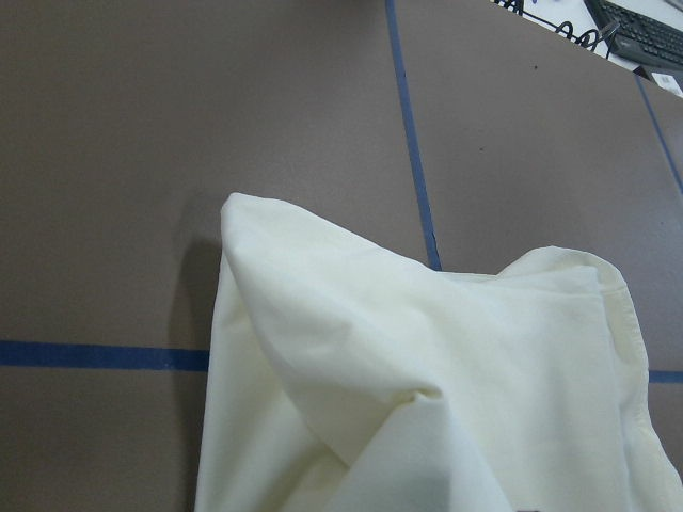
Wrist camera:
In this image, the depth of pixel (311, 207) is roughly 29.9 centimeters.
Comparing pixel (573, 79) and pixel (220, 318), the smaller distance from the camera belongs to pixel (220, 318).
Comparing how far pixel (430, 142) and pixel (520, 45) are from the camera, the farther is pixel (520, 45).
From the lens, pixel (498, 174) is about 41.0 centimeters away.
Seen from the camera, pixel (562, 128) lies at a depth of 49.6 centimeters.
